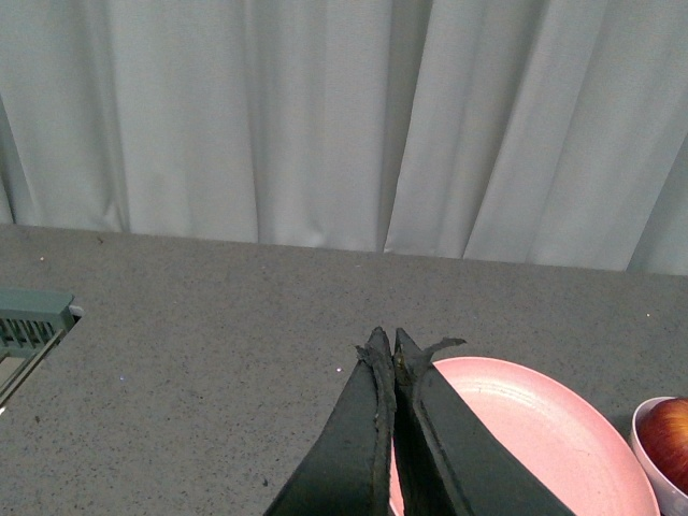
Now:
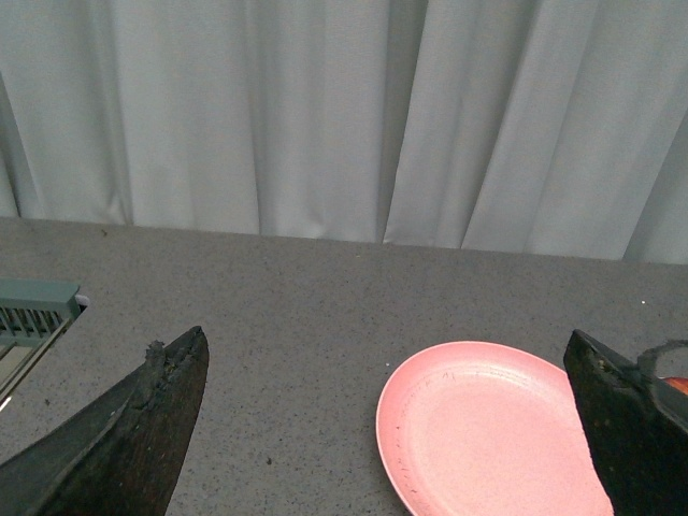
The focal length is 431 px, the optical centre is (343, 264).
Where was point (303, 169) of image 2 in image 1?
[303, 177]
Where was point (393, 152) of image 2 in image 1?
[395, 160]
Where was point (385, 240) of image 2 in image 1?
[386, 249]
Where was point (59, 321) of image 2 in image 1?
[52, 332]
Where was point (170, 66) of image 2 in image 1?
[168, 72]
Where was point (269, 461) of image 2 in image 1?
[265, 483]
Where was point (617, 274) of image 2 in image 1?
[621, 286]
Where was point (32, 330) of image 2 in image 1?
[25, 341]
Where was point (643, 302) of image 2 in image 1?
[648, 315]
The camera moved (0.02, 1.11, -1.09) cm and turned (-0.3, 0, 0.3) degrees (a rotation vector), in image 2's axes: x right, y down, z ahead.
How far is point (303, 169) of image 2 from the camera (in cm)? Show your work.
Same point in image 1: (303, 177)
Lens distortion: small
With the camera's turn undone = (303, 177) rotated by (0.3, 0, -0.3) degrees = (302, 175)
Disparity in y = 175 - 169 = 6 px, too small to triangulate
Estimated depth ~ 63.8 cm
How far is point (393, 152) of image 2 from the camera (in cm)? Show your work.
Same point in image 1: (395, 160)
Lens distortion: small
With the camera's turn undone = (395, 160) rotated by (0.3, 0, -0.3) degrees = (395, 157)
Disparity in y = 157 - 152 = 5 px, too small to triangulate
Estimated depth ~ 62.7 cm
